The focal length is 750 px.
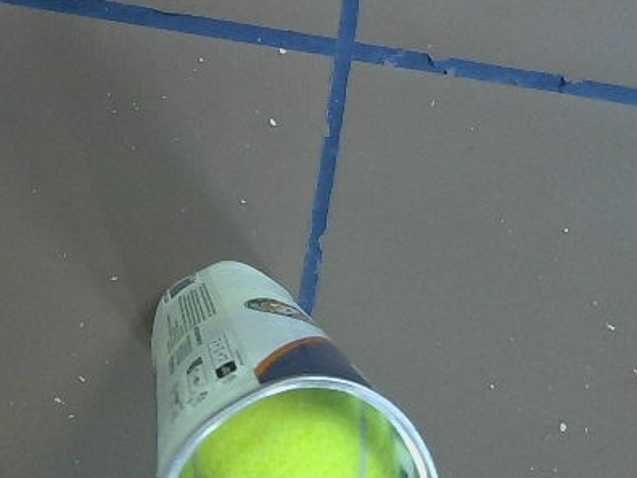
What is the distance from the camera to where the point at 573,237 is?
44.1 cm

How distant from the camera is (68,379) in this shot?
38.8cm

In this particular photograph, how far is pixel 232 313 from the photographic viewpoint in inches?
11.01

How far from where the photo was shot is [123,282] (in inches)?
15.24

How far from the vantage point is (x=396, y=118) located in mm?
408

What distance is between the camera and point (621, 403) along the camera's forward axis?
46.3cm

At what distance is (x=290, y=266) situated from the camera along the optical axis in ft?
1.333

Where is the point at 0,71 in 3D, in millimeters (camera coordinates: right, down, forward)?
(-159, -84, 358)

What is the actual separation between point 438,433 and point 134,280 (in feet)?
0.632

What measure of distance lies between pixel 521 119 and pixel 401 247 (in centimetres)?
9.8

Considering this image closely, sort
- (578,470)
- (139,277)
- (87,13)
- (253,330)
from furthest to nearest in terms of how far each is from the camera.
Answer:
(578,470) → (139,277) → (87,13) → (253,330)

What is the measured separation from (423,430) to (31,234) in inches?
9.53

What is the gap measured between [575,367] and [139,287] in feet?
0.834

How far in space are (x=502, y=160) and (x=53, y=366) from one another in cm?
26.8

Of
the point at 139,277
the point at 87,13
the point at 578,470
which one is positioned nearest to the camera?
the point at 87,13

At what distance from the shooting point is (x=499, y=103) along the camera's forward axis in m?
0.420

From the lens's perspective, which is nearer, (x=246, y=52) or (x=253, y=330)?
(x=253, y=330)

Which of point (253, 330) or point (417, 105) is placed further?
point (417, 105)

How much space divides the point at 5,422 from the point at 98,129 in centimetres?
16.0

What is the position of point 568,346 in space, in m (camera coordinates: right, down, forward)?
(0.143, 0.061, 0.450)

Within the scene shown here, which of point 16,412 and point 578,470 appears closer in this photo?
point 16,412

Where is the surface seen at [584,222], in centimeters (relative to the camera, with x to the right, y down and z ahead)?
(15.1, -1.0, 44.1)

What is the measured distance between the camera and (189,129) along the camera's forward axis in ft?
1.259
